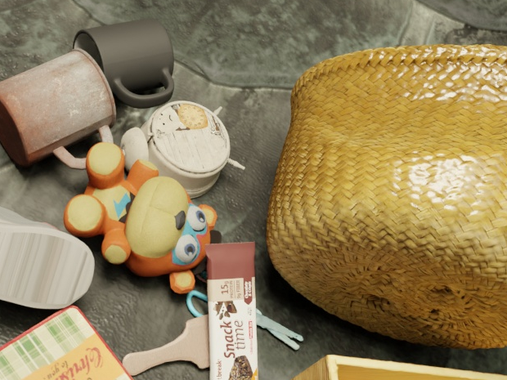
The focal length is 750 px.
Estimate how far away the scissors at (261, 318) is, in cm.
77.5
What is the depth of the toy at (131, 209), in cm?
74.4
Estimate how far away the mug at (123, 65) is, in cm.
82.3
